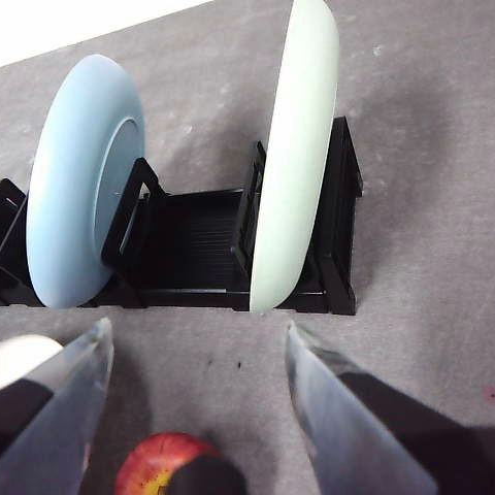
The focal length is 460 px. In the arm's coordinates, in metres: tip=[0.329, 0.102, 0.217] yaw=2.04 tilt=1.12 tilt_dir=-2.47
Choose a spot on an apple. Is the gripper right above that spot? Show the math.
Apple: at (161, 458)
Spot straight below the gripper: below the picture
Offset right in the picture ≈ -0.080 m
Offset up in the picture ≈ 0.013 m
Picture right, in the arm's axes = (cos(yaw), sin(yaw)) = (cos(2.04), sin(2.04)) = (-0.452, 0.892)
Picture up, in the arm's axes = (-sin(yaw), cos(yaw)) = (-0.892, -0.452)
Move = offset right × picture right + offset up × picture up = -0.080 × (-0.452, 0.892) + 0.013 × (-0.892, -0.452) = (0.025, -0.077) m
Target = tip + move = (0.329, 0.102) + (0.025, -0.077) = (0.354, 0.025) m
Distance to move = √(0.025² + (-0.077)²) = 0.081 m
Lined up (within 0.02 m)? 0.081 ≥ 0.02, so no
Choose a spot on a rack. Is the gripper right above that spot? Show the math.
Rack: at (191, 237)
Spot straight below the gripper: below the picture
Offset right in the picture ≈ -0.082 m
Offset up in the picture ≈ 0.218 m
Picture right, in the arm's axes = (cos(yaw), sin(yaw)) = (cos(2.04), sin(2.04)) = (-0.452, 0.892)
Picture up, in the arm's axes = (-sin(yaw), cos(yaw)) = (-0.892, -0.452)
Move = offset right × picture right + offset up × picture up = -0.082 × (-0.452, 0.892) + 0.218 × (-0.892, -0.452) = (-0.157, -0.172) m
Target = tip + move = (0.329, 0.102) + (-0.157, -0.172) = (0.172, -0.070) m
Distance to move = √((-0.157)² + (-0.172)²) = 0.233 m
Lined up (within 0.02 m)? 0.233 ≥ 0.02, so no
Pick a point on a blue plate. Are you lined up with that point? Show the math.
Blue plate: at (83, 180)
Spot straight below the gripper: below the picture
Offset right in the picture ≈ -0.097 m
Offset up in the picture ≈ 0.153 m
Picture right, in the arm's axes = (cos(yaw), sin(yaw)) = (cos(2.04), sin(2.04)) = (-0.452, 0.892)
Picture up, in the arm's axes = (-sin(yaw), cos(yaw)) = (-0.892, -0.452)
Move = offset right × picture right + offset up × picture up = -0.097 × (-0.452, 0.892) + 0.153 × (-0.892, -0.452) = (-0.093, -0.156) m
Target = tip + move = (0.329, 0.102) + (-0.093, -0.156) = (0.236, -0.054) m
Distance to move = √((-0.093)² + (-0.156)²) = 0.182 m
Lined up (within 0.02 m)? 0.182 ≥ 0.02, so no
